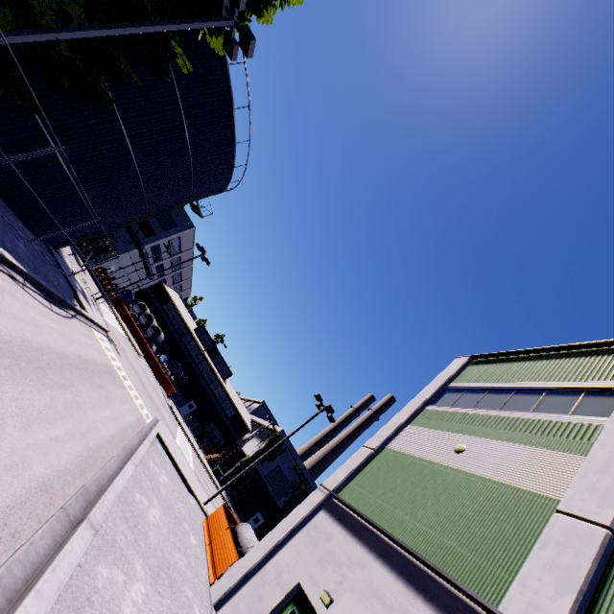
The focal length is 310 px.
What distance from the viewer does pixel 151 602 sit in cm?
709

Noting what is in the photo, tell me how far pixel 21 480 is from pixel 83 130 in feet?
50.8

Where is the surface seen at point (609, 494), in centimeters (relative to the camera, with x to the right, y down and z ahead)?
(622, 386, 631)

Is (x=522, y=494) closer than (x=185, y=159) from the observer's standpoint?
Yes

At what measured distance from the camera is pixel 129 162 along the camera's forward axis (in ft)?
53.9

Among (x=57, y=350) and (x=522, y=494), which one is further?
(x=57, y=350)

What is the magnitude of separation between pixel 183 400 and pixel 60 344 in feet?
148

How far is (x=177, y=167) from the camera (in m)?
18.4

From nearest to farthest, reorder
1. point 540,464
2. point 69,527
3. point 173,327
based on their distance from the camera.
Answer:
point 69,527 → point 540,464 → point 173,327

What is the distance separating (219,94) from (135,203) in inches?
321

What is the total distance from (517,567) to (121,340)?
105 feet

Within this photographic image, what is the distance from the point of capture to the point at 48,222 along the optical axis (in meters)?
16.4

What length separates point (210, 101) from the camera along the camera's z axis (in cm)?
1680

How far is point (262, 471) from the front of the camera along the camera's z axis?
43219 mm

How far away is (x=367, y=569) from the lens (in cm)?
810

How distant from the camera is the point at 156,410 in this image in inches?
995

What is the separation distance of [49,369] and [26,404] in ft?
8.46

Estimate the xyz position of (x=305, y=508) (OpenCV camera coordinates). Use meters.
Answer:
(-0.06, 7.76, 11.80)

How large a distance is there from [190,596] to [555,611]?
874 centimetres

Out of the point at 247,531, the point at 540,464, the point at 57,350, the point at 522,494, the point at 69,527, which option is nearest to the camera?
the point at 69,527

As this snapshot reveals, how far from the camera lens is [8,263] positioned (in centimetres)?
971

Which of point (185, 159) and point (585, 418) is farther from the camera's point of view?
point (185, 159)

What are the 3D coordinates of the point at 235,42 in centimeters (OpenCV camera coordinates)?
(-266, -982, 1141)
